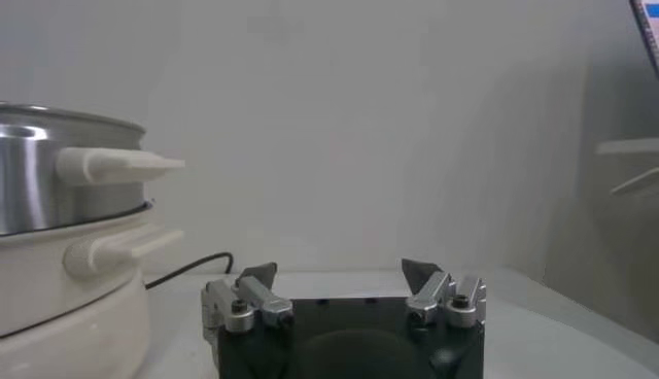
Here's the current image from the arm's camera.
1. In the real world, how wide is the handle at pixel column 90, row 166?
0.02 metres
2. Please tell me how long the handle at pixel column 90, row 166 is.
0.09 metres
